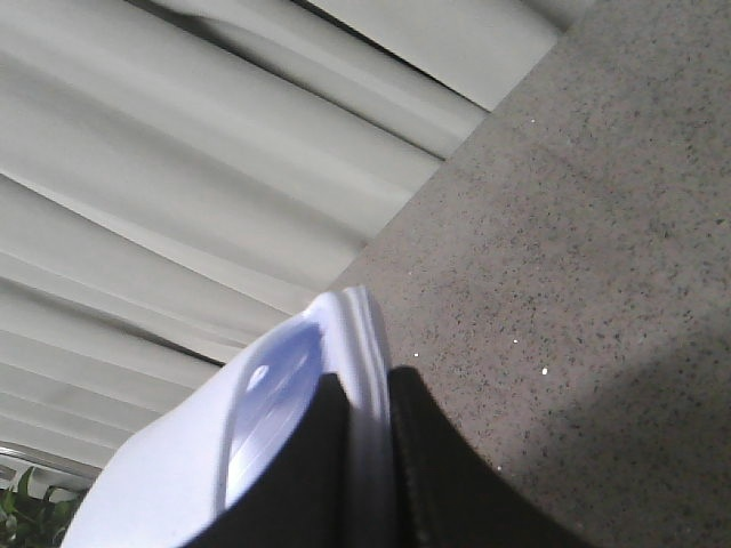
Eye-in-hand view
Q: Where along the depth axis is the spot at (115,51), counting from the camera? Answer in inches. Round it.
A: 22 inches
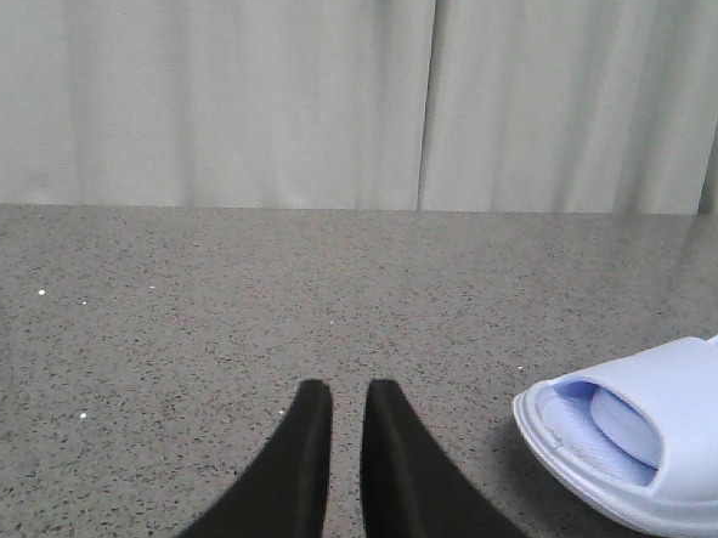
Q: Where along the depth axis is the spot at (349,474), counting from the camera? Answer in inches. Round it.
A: 11 inches
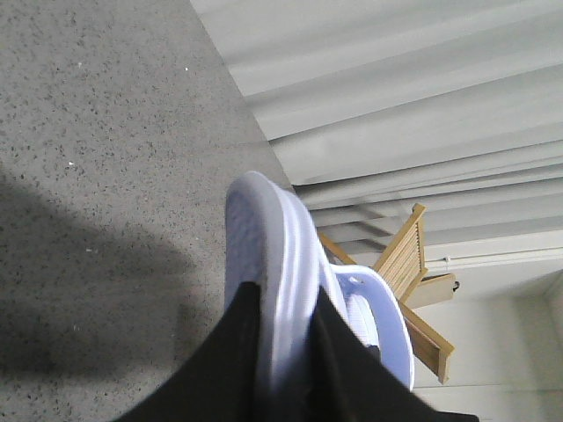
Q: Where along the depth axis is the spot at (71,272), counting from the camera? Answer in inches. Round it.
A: 11 inches
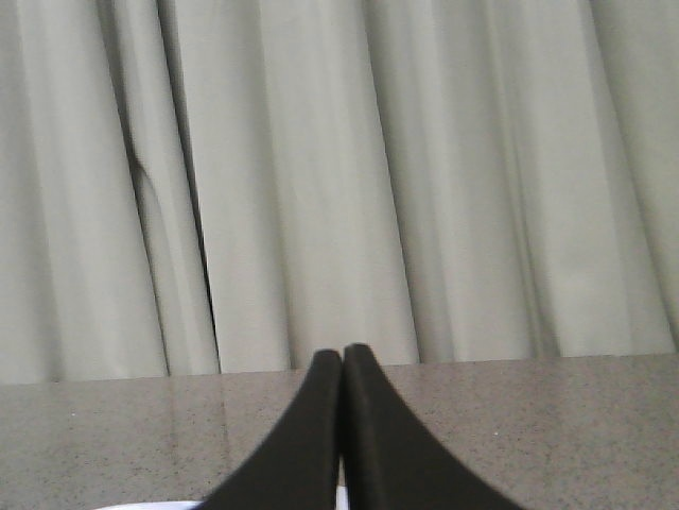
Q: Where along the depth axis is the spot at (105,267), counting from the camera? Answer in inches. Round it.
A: 28 inches
